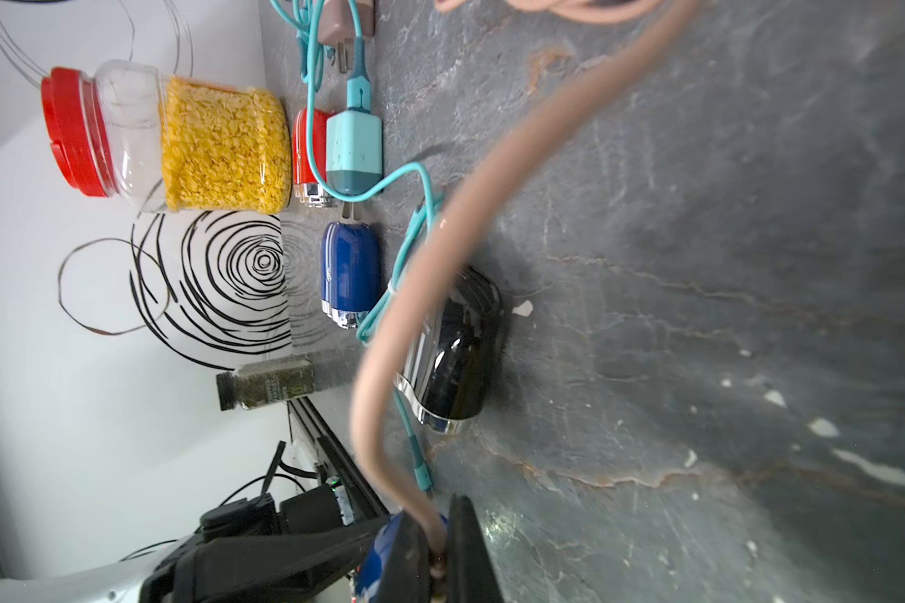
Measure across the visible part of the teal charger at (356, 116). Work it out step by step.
Real size ≈ 2.9 cm
Endpoints: (332, 116), (377, 116)
Size in pixels = 377 - 332 = 45 px
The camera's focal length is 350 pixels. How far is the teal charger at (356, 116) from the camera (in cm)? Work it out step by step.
Distance = focal length × real size / size in pixels = 350 × 2.9 / 45 = 22.6 cm
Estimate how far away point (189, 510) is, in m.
0.578
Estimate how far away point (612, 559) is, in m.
0.127
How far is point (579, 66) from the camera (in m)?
0.115
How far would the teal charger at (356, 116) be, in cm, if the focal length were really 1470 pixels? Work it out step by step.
Distance = focal length × real size / size in pixels = 1470 × 2.9 / 45 = 94.7 cm
